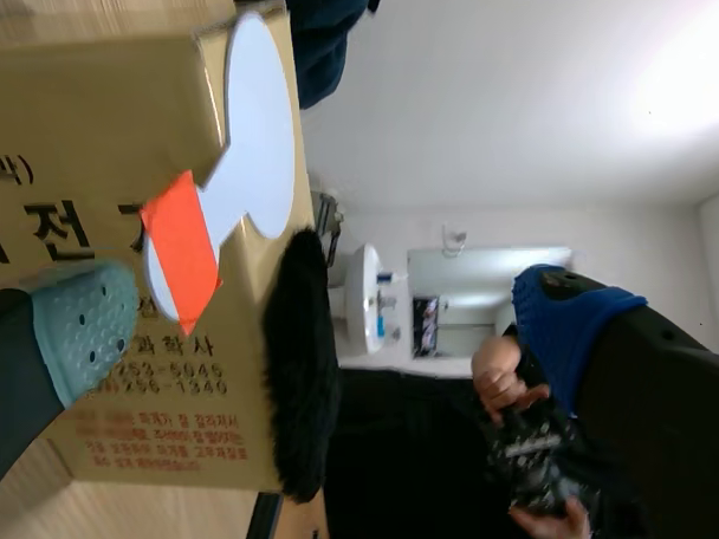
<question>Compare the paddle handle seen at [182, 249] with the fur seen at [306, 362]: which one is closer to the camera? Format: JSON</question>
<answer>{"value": "paddle handle"}</answer>
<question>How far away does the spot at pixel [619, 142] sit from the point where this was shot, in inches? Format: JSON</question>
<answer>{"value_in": 70.0}</answer>
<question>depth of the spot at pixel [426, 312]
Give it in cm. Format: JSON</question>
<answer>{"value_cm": 269.6}</answer>
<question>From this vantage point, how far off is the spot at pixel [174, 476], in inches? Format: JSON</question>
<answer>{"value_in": 7.6}</answer>
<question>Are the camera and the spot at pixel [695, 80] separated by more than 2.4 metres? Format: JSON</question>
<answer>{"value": false}</answer>
